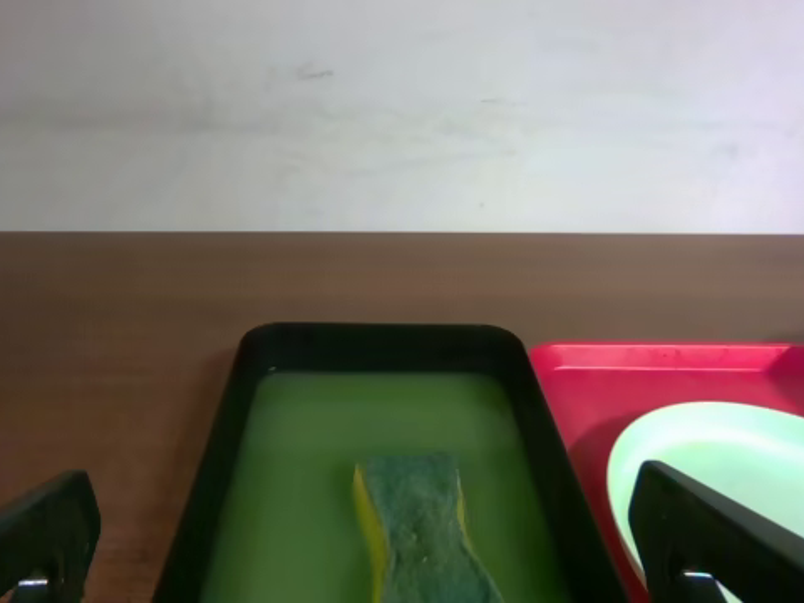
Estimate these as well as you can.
**gripper has to go left to reach the plate near column 793, row 468?
A) No B) Yes**
A)

**up or down in the picture so the gripper points at the sponge
A) down B) up**
A)

**gap between jaw tips and the red tray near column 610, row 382?
A) 0.090 m B) 0.140 m C) 0.338 m D) 0.217 m**
C)

**Determine the axial distance between the fingertips and the sponge.
A) 0.089 m B) 0.303 m C) 0.560 m D) 0.164 m**
A)

